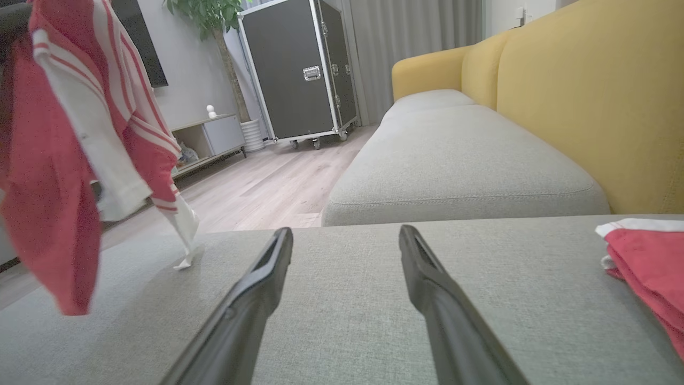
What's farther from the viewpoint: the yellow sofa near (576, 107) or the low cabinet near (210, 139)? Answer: the low cabinet
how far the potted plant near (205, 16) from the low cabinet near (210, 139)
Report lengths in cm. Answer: 139.5 centimeters
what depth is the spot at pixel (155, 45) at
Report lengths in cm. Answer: 233.8 centimeters
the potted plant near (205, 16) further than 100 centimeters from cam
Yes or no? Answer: yes
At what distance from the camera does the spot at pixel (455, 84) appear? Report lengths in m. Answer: 2.284 meters
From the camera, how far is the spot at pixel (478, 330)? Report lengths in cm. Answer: 6.4 centimeters
